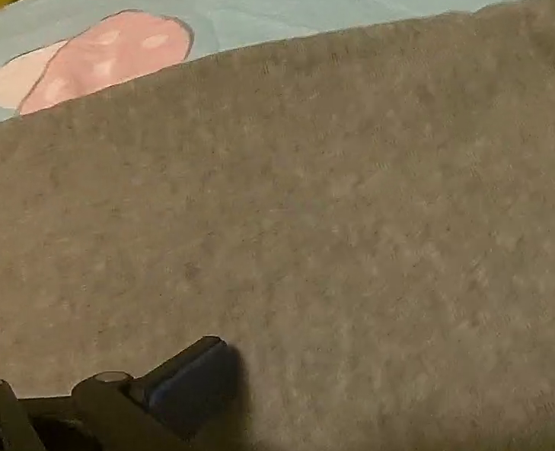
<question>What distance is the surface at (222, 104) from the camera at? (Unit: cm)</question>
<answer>Seen from the camera, the surface at (222, 104) lies at a depth of 19.4 cm.</answer>
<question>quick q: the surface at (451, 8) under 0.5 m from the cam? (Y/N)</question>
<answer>Y</answer>
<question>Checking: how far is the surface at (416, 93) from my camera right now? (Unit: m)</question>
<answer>The camera is separated from the surface at (416, 93) by 0.183 m.</answer>
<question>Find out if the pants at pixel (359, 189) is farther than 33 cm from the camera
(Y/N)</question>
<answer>N</answer>
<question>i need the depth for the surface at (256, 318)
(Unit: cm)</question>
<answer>Along the camera's viewing axis, the surface at (256, 318) is 14.2 cm out.</answer>
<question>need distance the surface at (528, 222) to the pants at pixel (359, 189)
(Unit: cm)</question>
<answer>distance from the surface at (528, 222) to the pants at pixel (359, 189) is roughly 4.9 cm</answer>
